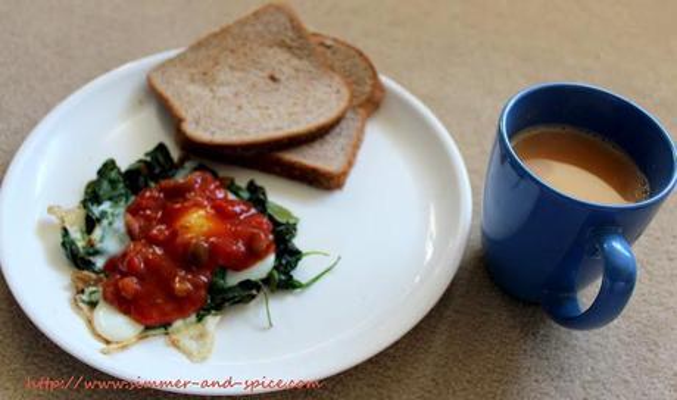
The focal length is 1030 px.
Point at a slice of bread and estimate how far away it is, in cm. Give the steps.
Position in the image: (342, 137)
Endpoints: (299, 180), (367, 58)
Size in the image = √((367 - 299)² + (180 - 58)²) = 140 px
True size ≈ 8.1 cm
Depth = focal length · true size / size in the image = 1030 · 8.1 / 140 = 59.6 cm
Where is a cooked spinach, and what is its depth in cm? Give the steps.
Position in the image: (147, 175)
Endpoints: (83, 202), (333, 266)
Size in the image = √((333 - 83)² + (266 - 202)²) = 258 px
True size ≈ 13.5 cm
Depth = focal length · true size / size in the image = 1030 · 13.5 / 258 = 53.9 cm
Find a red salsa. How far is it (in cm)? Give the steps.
Position in the image: (181, 247)
Endpoints: (111, 303), (246, 202)
Size in the image = √((246 - 111)² + (303 - 202)²) = 169 px
True size ≈ 8.4 cm
Depth = focal length · true size / size in the image = 1030 · 8.4 / 169 = 51.2 cm
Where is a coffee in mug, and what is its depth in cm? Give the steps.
Position in the image: (580, 163)
Endpoints: (514, 137), (648, 193)
Size in the image = √((648 - 514)² + (193 - 137)²) = 145 px
True size ≈ 7.3 cm
Depth = focal length · true size / size in the image = 1030 · 7.3 / 145 = 51.9 cm
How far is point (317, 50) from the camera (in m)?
0.646
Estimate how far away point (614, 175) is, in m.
0.513
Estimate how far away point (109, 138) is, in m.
0.584
